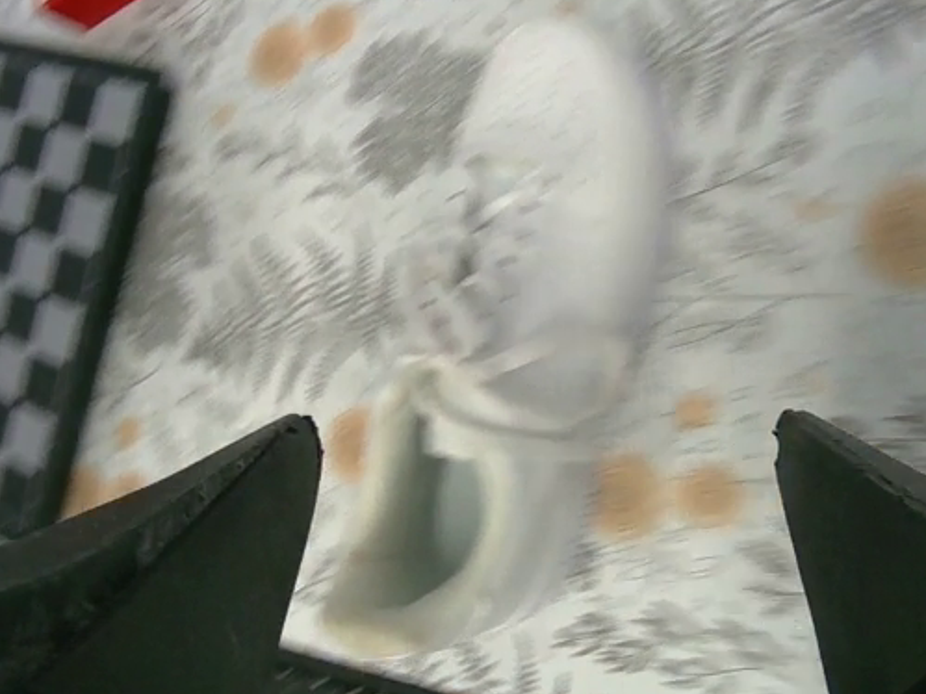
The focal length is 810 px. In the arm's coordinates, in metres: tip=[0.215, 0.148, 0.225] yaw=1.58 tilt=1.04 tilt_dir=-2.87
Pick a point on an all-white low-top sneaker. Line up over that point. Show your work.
All-white low-top sneaker: at (527, 288)
Spot straight below the gripper: (754, 424)
Gap right in the image ≈ -0.082 m
Gap up in the image ≈ 0.058 m
Image right, in the arm's axes = (cos(yaw), sin(yaw)) = (cos(1.58), sin(1.58)) = (-0.009, 1.000)
Image up, in the arm's axes = (-sin(yaw), cos(yaw)) = (-1.000, -0.009)
Move = gap right × image right + gap up × image up = -0.082 × (-0.009, 1.000) + 0.058 × (-1.000, -0.009) = (-0.057, -0.083) m
New position = tip + move = (0.215, 0.148) + (-0.057, -0.083) = (0.158, 0.065) m
Distance to move = √((-0.057)² + (-0.083)²) = 0.101 m
Lined up before the move (within 0.02 m)? 0.101 ≥ 0.02, so no
